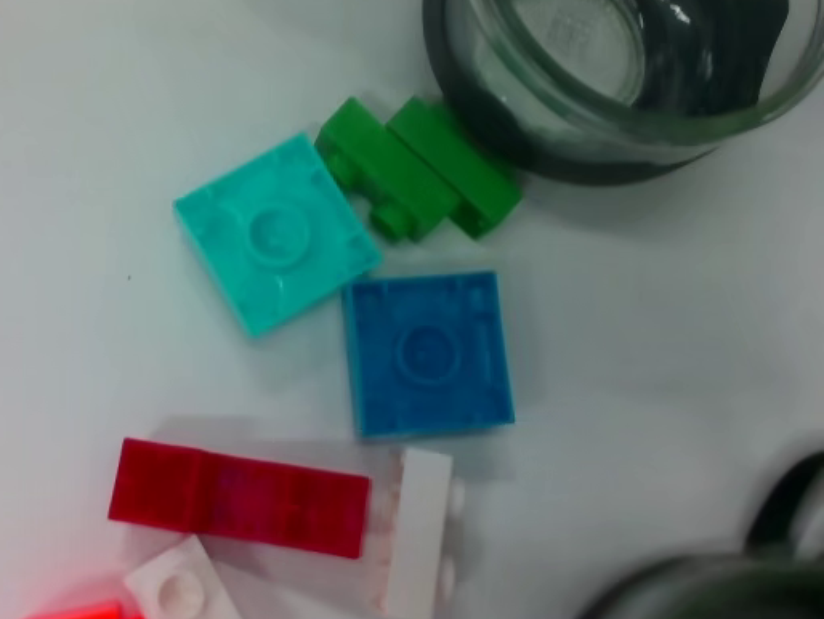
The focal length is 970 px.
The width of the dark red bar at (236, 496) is 15 mm.
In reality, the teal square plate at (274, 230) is 32 mm wide.
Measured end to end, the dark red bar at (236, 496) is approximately 48 mm.
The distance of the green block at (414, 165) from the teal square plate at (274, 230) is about 32 mm.
